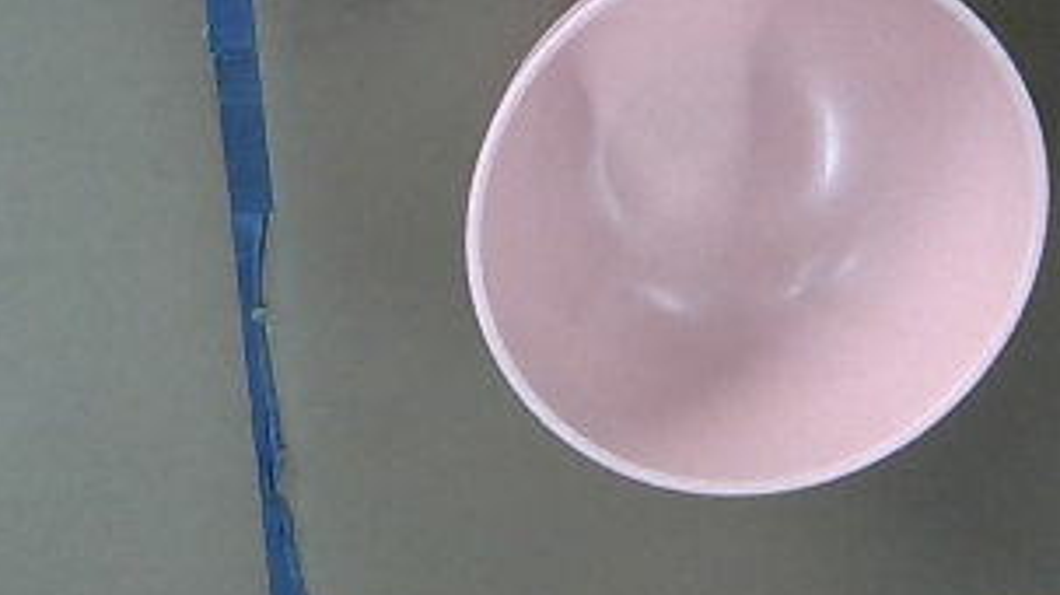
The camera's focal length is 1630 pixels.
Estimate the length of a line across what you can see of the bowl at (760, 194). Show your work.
Actual size ≈ 11.8 cm
Edge pixels: (467, 215), (1044, 215)
Size in pixels = 1044 − 467 = 577 px
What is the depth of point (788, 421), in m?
0.36
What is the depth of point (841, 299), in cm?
37.3
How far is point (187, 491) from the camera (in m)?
0.39
